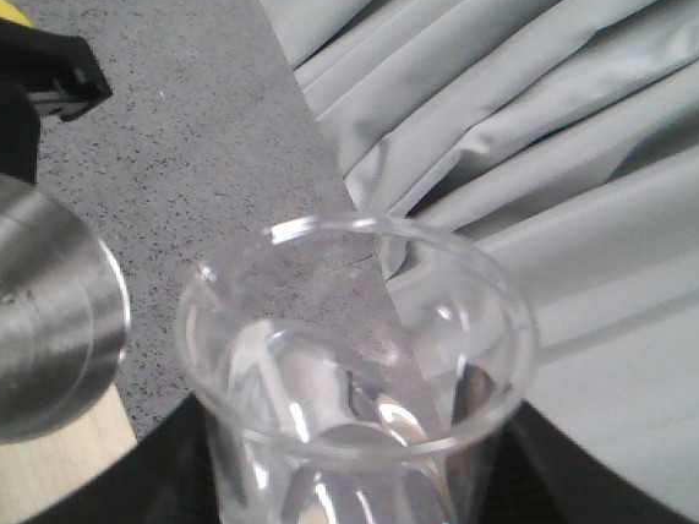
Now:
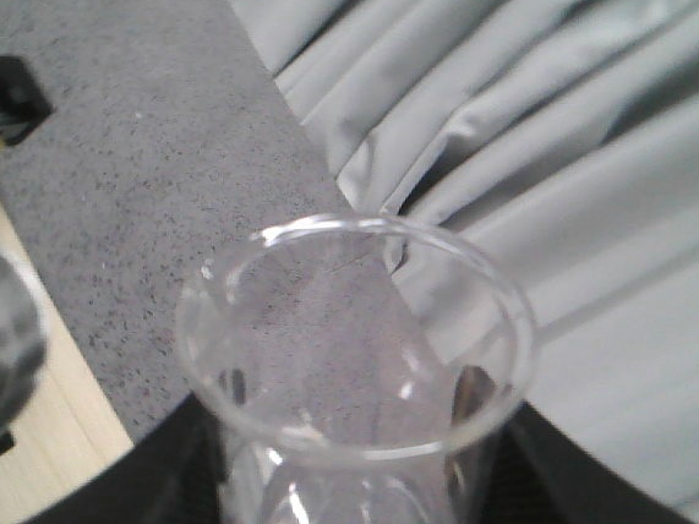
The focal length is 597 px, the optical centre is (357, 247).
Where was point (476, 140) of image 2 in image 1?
[490, 158]
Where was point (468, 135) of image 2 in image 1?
[481, 152]
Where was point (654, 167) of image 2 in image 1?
[659, 201]
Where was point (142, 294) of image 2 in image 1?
[150, 270]
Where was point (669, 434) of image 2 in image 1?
[645, 462]
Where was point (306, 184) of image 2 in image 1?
[315, 180]
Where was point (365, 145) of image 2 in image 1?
[377, 149]
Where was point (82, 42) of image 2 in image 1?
[113, 14]
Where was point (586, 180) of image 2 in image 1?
[593, 207]
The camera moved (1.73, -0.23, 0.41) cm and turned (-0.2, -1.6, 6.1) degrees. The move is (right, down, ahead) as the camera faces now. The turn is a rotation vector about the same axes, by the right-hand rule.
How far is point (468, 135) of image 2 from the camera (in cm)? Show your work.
In image 1: (481, 152)
Lens distortion: small
With the camera's turn undone = (481, 152) rotated by (0.2, 1.6, -6.1) degrees = (488, 136)
Shift in x = 488 − 468 = 20 px
Pixels from centre = 488 − 357 = 131 px
Depth = (focal length × move right − pixels from centre × move ahead) / shift = (597 × 1.73 − 131 × 0.41) / 20 = (1032.81 − 53.71) / 20 = 979.1 / 20 = 49.0 cm
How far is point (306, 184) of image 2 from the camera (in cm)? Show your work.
In image 1: (315, 180)
Lens distortion: small
With the camera's turn undone = (315, 180) rotated by (0.2, 1.6, -6.1) degrees = (325, 182)
Shift in x = 325 − 306 = 19 px
Pixels from centre = 325 − 357 = -32 px
Depth = (focal length × move right − pixels from centre × move ahead) / shift = (597 × 1.73 − (-32) × 0.41) / 19 = (1032.81 − (-13.12)) / 19 = 1045.93 / 19 = 55.0 cm
